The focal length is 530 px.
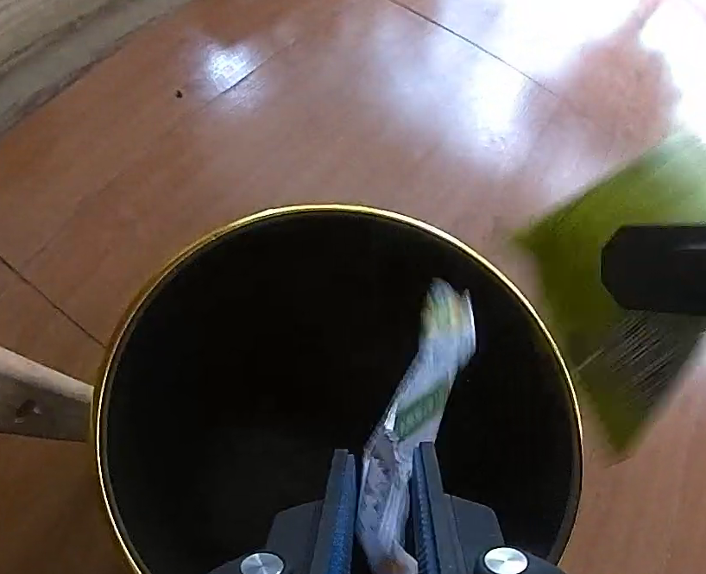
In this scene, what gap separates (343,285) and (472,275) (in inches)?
2.92

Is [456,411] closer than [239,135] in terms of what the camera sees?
Yes

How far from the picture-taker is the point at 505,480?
1.037 feet

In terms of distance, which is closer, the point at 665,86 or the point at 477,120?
the point at 477,120

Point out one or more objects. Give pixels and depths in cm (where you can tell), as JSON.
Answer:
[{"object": "green snack bag", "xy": [582, 244]}, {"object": "black bin", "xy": [126, 394], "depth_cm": 22.3}, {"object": "white-and-green wrapper", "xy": [419, 412]}]

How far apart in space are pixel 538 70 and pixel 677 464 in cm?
75.0

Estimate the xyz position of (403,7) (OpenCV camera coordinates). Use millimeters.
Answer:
(90, -540, 918)

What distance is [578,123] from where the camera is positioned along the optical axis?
0.872m

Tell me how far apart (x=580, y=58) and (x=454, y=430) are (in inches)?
39.33

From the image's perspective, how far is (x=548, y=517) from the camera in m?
0.266

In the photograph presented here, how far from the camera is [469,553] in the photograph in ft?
0.260

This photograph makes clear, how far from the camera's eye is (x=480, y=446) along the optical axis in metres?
0.339

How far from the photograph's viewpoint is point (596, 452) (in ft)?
1.823

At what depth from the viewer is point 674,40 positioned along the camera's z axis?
1.337 m

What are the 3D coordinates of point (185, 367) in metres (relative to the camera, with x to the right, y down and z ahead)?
(-0.091, 0.042, 0.277)

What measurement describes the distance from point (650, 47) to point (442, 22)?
0.740 metres

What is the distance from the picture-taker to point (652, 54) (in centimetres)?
119.0

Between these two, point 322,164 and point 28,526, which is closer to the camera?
point 28,526
